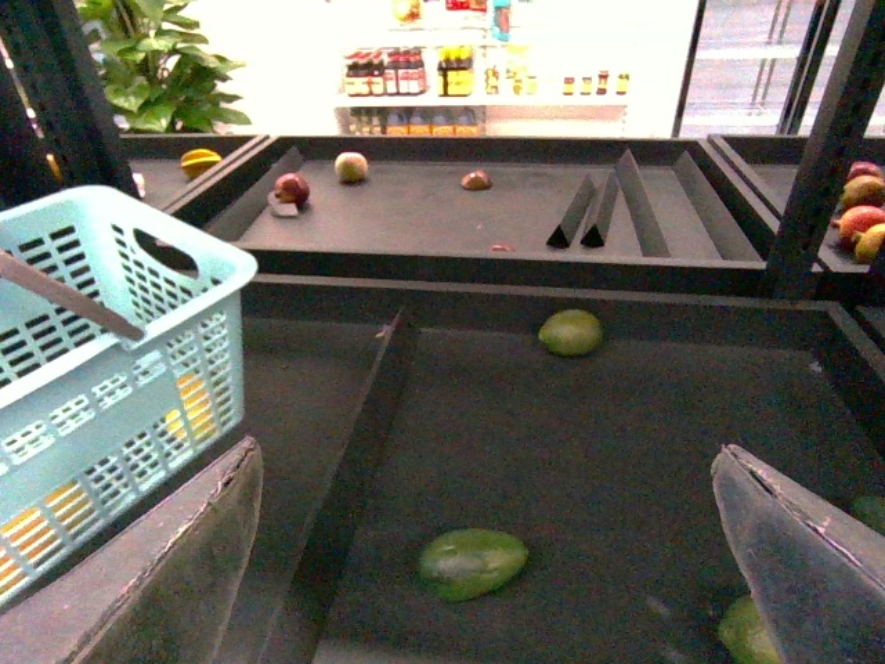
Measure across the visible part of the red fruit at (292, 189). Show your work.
True size ≈ 7.6 cm
Opposite edges: (280, 177), (304, 201)
Size in the image = √((304 − 280)² + (201 − 177)²) = 34 px
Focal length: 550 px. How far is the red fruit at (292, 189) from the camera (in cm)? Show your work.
Depth = focal length × true size ÷ size in the image = 550 × 7.6 ÷ 34 = 122.9 cm
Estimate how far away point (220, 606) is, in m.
0.08
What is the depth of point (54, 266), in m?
0.59
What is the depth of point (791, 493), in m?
0.08
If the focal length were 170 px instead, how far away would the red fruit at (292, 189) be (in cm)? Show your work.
Depth = focal length × true size ÷ size in the image = 170 × 7.6 ÷ 34 = 38.0 cm
